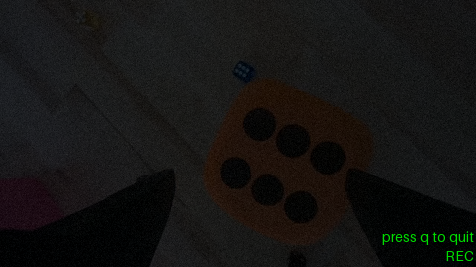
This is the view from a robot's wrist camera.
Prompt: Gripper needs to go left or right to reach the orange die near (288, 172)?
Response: For the orange die near (288, 172), it's right.

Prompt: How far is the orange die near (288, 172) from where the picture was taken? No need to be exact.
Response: Roughly 0.12 m.

